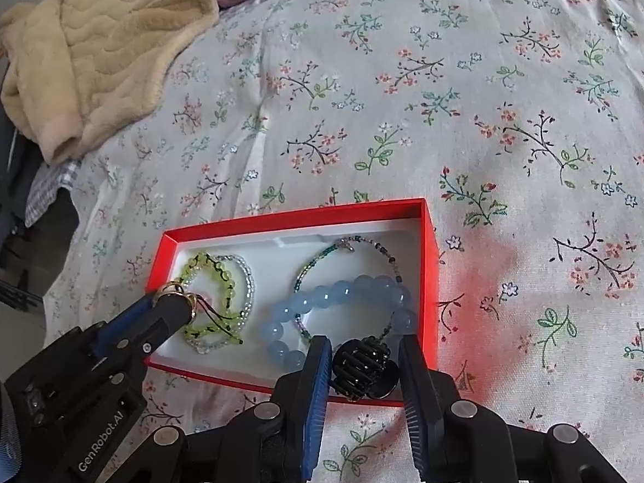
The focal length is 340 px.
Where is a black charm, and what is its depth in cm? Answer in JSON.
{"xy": [363, 366], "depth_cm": 12.0}
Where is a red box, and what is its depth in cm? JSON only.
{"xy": [305, 222], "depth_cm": 18.0}
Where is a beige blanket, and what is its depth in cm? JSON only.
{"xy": [116, 61], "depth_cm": 42.8}
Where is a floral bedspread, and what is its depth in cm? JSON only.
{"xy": [607, 145], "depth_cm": 17.8}
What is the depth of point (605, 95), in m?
0.186
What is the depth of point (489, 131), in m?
0.211
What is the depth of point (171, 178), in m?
0.308
